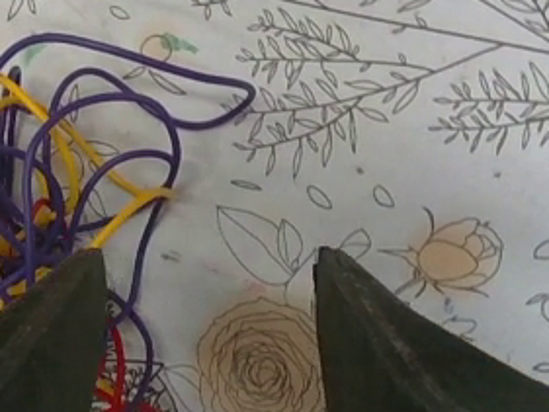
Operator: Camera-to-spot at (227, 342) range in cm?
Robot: approx. 20.0 centimetres
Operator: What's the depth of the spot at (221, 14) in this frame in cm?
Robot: approx. 19.2 centimetres
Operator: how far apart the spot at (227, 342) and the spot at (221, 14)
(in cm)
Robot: approx. 8.4 centimetres
